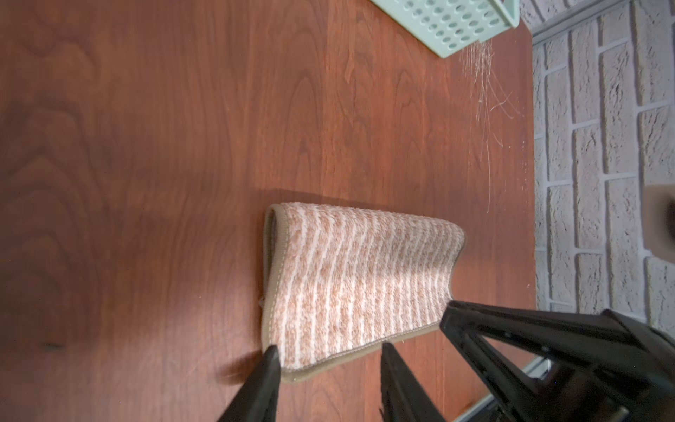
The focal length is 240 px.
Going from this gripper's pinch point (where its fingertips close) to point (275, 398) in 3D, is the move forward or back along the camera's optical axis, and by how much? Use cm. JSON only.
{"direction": "back", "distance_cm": 2.2}

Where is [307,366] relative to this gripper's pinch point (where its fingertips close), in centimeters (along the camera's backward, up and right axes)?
(-7.8, -5.3, -1.9)

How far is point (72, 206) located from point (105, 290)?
0.138 ft

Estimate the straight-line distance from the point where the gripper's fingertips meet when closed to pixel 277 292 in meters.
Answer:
0.07

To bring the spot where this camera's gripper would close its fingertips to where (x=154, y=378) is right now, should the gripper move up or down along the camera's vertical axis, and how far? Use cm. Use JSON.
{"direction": "down", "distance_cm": 3.5}

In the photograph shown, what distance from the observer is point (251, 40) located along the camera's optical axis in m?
0.17

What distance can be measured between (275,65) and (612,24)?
2.541ft

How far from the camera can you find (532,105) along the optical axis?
0.53 metres

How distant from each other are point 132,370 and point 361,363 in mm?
169

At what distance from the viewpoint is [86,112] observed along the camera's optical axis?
12.0 centimetres

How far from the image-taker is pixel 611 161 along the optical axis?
0.48 meters

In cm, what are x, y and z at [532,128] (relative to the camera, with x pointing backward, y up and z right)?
(-52.7, 18.1, 44.5)

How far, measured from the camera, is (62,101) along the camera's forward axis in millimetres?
115

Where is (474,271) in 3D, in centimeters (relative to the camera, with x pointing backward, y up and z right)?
(-34.7, -7.8, 20.8)

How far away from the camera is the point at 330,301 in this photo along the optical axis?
0.630 ft

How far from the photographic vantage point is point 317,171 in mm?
198

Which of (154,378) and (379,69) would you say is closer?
(154,378)

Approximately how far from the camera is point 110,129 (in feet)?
0.41

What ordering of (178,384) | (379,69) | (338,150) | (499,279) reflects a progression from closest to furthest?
(178,384)
(338,150)
(379,69)
(499,279)

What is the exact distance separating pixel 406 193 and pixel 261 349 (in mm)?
198

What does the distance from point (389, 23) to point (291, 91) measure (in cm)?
15.4

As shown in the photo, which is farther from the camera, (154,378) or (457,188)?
(457,188)

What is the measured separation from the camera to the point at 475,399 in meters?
0.34

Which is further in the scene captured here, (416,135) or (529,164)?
(529,164)

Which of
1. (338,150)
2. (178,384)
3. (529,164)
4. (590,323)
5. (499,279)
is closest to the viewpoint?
(590,323)

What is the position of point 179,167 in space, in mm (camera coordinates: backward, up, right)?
(-142, 27, -92)

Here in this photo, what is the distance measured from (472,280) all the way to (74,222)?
1.345 ft
